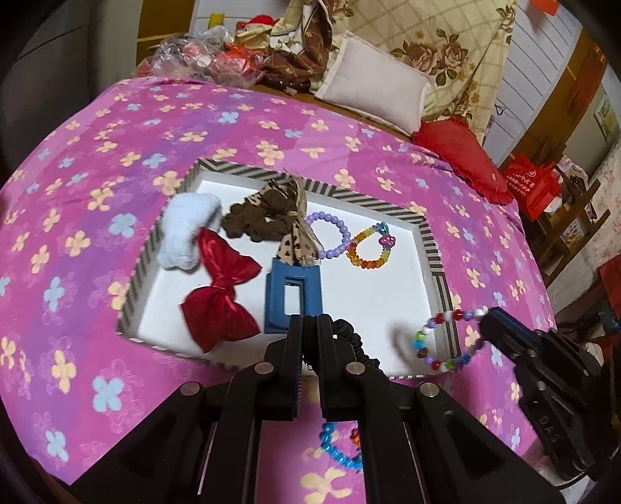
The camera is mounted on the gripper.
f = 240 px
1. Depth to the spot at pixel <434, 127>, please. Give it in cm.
About 69.6 cm from the camera.
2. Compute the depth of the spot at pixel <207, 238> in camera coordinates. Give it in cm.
Its depth is about 20.6 cm.
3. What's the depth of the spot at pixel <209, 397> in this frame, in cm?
Estimated at 6.7 cm.
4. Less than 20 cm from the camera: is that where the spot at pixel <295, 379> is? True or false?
true
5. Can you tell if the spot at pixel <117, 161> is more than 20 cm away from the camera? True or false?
true
